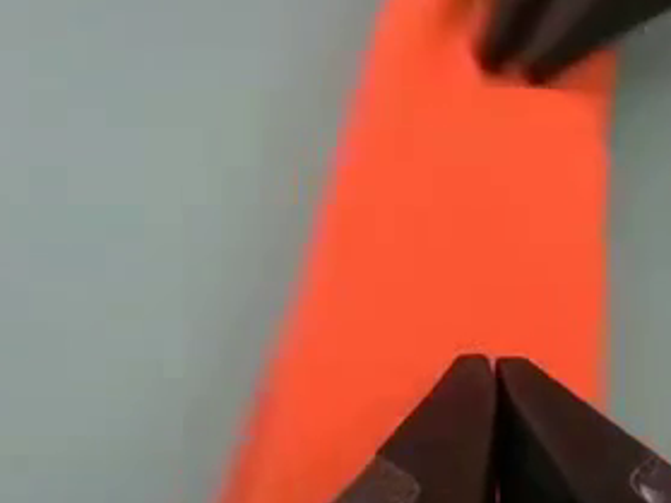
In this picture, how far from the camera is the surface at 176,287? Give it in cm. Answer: 17.3 cm
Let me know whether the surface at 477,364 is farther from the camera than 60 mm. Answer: Yes
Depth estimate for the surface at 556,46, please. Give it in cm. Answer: 17.8 cm
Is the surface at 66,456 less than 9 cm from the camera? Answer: No
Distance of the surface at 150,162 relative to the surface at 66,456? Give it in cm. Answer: 7.8 cm
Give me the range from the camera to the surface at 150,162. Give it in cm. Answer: 19.7 cm
